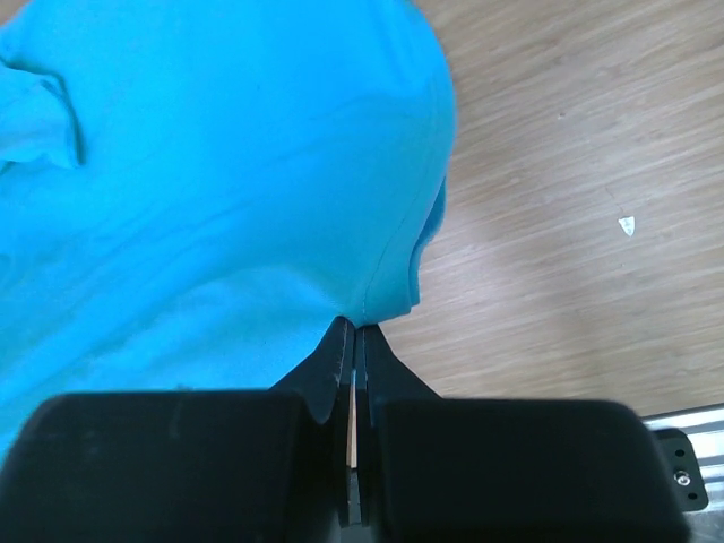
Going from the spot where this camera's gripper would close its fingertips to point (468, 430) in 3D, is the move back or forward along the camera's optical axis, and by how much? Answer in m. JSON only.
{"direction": "back", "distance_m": 0.116}

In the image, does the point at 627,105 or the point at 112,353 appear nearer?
the point at 627,105

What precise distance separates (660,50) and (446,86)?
0.134 m

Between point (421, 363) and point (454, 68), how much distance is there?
0.235m

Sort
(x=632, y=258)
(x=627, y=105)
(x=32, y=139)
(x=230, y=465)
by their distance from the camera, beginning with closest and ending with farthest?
(x=230, y=465), (x=627, y=105), (x=632, y=258), (x=32, y=139)

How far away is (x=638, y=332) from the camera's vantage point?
330mm

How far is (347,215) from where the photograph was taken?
344 mm

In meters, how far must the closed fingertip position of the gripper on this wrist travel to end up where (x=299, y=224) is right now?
0.220

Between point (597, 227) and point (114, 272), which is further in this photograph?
point (114, 272)

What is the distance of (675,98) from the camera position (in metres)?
0.283

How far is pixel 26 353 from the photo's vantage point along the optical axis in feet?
1.515

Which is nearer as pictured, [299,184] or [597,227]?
[597,227]

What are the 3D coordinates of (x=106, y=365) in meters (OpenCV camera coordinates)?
(-0.258, 0.095, 0.441)

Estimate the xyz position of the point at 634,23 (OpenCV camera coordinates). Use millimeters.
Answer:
(171, -157, 277)

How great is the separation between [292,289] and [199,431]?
335 mm

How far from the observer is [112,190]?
0.401 m

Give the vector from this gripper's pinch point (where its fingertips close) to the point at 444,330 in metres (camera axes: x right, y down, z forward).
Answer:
(0.070, 0.032, 0.220)

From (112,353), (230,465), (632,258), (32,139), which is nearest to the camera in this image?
(230,465)

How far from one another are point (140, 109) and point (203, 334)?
0.201 metres

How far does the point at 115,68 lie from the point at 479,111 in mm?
301

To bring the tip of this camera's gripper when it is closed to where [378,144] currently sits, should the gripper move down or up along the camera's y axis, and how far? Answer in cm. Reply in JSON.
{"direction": "up", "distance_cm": 11.2}

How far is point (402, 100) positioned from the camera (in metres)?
0.319

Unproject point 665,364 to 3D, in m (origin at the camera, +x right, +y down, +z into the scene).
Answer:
(0.229, 0.071, 0.332)

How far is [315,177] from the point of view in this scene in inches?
13.67

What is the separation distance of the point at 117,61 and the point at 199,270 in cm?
18.8

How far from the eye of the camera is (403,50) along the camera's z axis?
31.1cm

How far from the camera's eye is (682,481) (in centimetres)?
34.6
